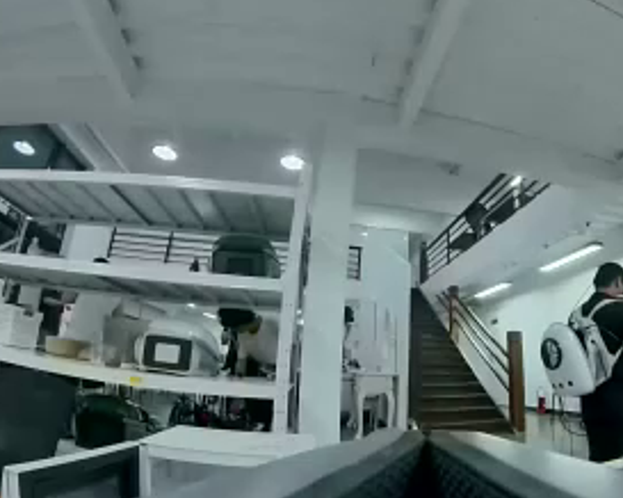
Q: Which sits in front relative to the camera, pixel column 389, row 311 or pixel column 181, row 204? Tell me briefly.
A: Pixel column 181, row 204 is closer.
Q: How far does pixel column 211, row 106 lie from the point of view of this shot? Round it. Tell me briefly.
A: It's about 232 centimetres away.
Q: closer to camera: pixel column 528, row 108 or pixel column 505, row 1? Tell me briefly.
A: Pixel column 505, row 1, by the look of it.
Q: Are the camera and pixel column 414, row 39 separated by more than 100 centimetres? Write 1 for yes and 0 for no.
A: 1
Q: How far does the camera sit from pixel column 361, row 92? Round it. Tell me briefly.
A: About 226 centimetres.
Q: Could you tell me how far apart pixel column 528, row 108 and pixel column 181, row 204 really are? Round it. Tell me briefly.
A: It comes to 228 centimetres.
Q: Compute the norm of the vector from pixel column 211, row 106 to pixel column 505, row 1. Round it. Tell me briefly.
A: roughly 189 centimetres
